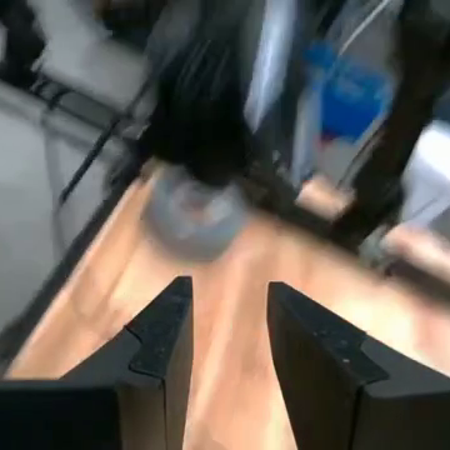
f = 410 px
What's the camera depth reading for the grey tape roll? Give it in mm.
520
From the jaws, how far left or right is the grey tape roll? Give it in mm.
left: 8
